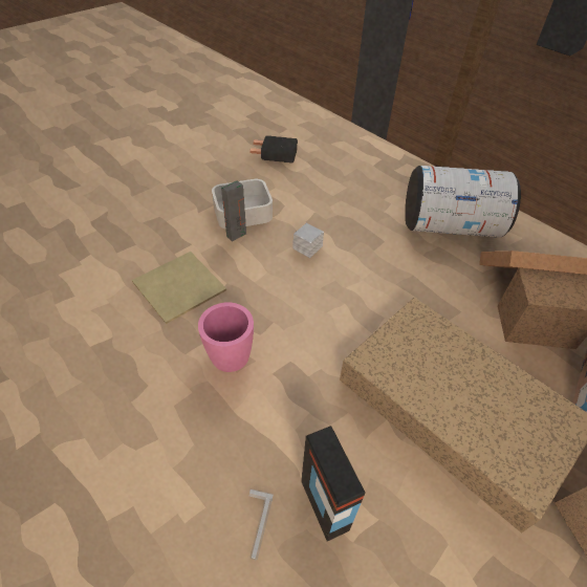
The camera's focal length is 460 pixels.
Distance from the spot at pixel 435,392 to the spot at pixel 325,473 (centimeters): 13.7 centimeters
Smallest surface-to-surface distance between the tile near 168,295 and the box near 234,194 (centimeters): 4.6 centimeters
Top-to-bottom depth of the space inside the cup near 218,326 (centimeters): 4.7 centimeters
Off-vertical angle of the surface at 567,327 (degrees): 0°
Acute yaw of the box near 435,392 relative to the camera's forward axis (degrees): 46°
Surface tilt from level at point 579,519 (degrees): 58°
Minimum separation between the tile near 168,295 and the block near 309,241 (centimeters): 9.4 centimeters
